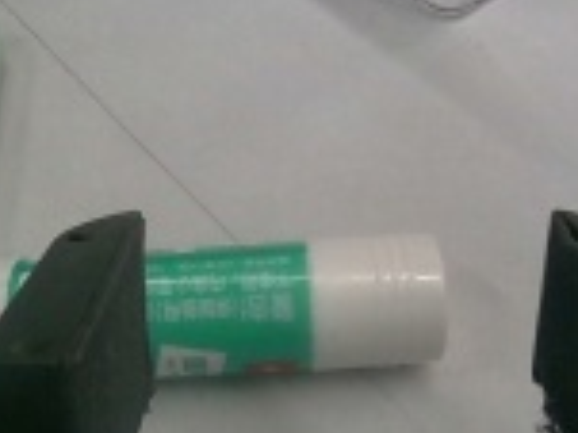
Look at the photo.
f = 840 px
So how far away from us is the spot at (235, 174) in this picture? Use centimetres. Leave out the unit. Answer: 20.0
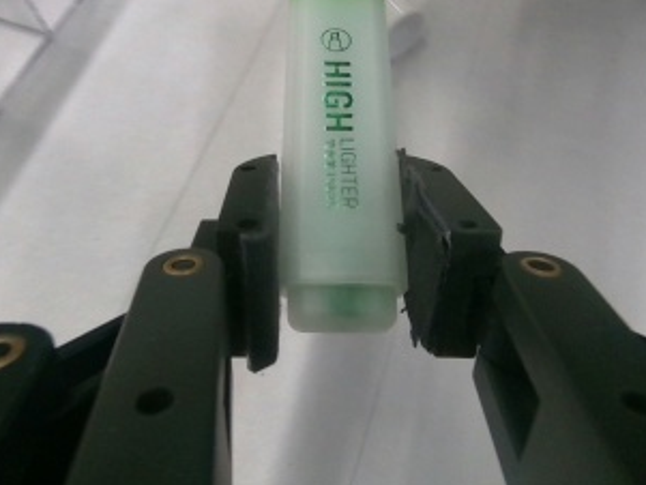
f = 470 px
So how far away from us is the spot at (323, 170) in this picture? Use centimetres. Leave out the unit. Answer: 8.4
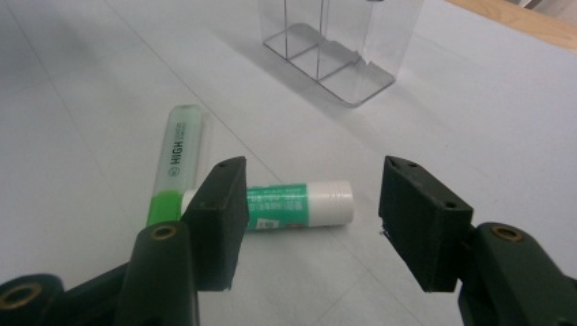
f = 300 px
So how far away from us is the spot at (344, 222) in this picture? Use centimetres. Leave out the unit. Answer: 17.0
